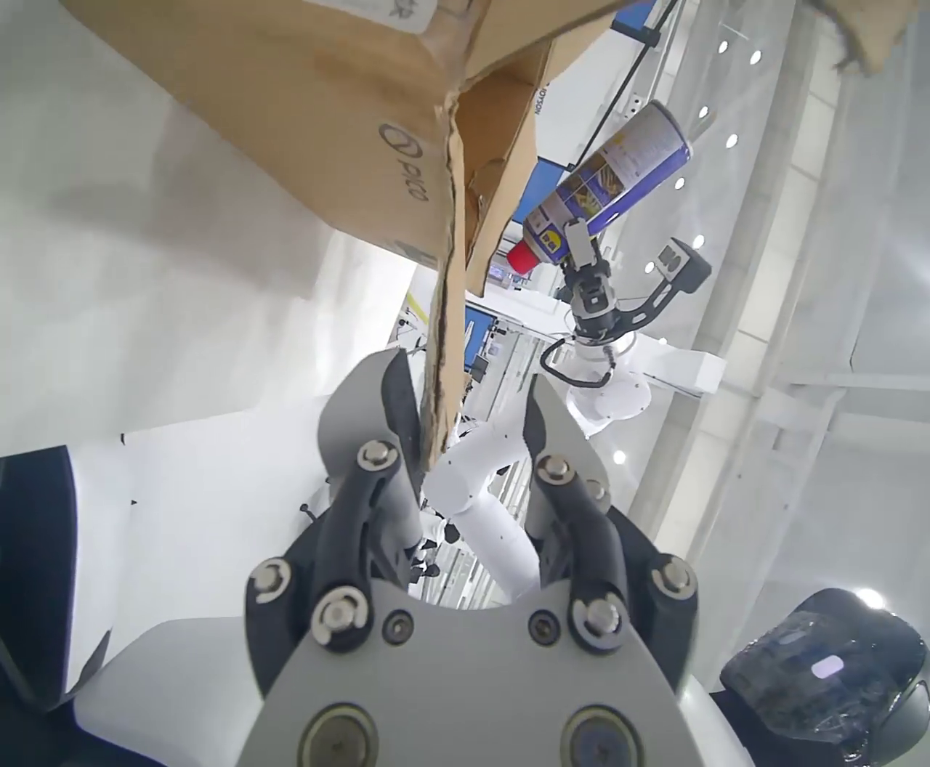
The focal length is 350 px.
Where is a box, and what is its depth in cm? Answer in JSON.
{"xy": [398, 123], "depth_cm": 11.6}
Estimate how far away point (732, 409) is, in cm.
503.1
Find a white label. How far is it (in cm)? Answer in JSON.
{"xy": [411, 17], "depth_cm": 9.3}
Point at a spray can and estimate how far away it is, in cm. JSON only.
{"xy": [650, 147], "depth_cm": 29.4}
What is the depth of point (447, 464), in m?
0.580
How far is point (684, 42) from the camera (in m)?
4.785
